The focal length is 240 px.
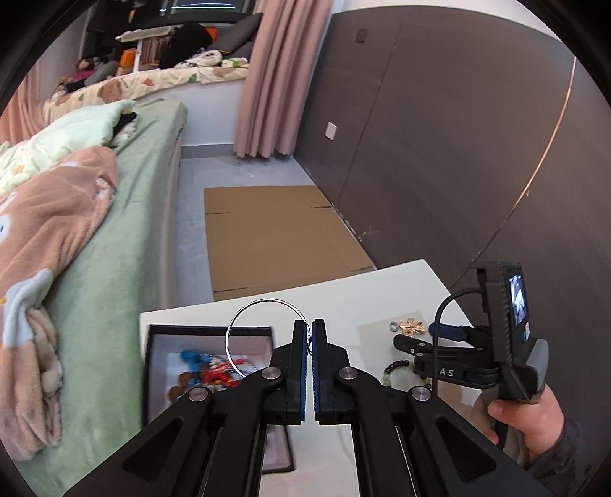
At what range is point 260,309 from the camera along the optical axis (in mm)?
260

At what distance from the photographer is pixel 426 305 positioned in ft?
1.06

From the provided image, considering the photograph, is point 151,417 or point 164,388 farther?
point 164,388

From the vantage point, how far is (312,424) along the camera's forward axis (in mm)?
186

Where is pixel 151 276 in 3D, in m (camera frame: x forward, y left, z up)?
(0.322, 0.255, -0.018)

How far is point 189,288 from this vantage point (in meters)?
0.75

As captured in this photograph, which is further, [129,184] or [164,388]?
[129,184]

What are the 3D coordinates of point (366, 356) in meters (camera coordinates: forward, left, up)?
(0.251, -0.067, -0.103)

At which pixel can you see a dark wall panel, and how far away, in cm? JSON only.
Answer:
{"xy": [439, 153], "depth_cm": 64.2}

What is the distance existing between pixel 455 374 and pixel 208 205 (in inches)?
46.22

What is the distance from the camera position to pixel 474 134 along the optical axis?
50.3cm

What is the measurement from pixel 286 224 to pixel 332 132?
61.1 centimetres

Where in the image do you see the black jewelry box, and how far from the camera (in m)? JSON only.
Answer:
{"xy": [152, 367], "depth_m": 0.144}

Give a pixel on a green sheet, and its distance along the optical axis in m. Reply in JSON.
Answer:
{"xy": [114, 249], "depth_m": 0.260}

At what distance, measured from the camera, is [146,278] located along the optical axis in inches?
11.43

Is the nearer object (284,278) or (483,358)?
(483,358)

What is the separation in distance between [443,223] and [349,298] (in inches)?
23.33

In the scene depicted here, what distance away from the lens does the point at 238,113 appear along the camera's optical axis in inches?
47.36

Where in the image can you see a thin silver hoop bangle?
(244, 314)

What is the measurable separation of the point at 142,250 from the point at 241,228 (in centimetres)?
73.6

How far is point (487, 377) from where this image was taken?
0.13m
